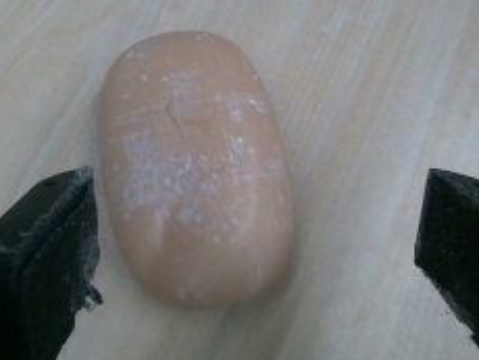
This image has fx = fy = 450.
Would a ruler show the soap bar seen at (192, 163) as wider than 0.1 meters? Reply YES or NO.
NO.
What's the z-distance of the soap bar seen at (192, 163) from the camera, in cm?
In this image, the depth of the soap bar seen at (192, 163) is roughly 13.4 centimeters.
